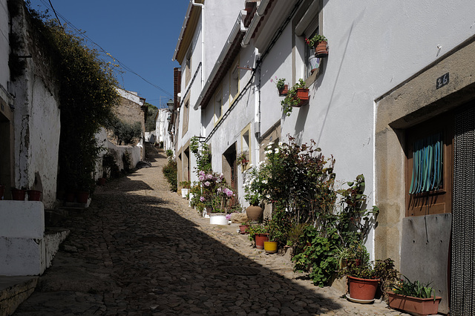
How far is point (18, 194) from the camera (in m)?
5.941
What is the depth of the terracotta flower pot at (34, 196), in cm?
625.4
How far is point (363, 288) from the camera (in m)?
4.797
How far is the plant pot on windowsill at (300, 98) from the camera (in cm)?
732.8
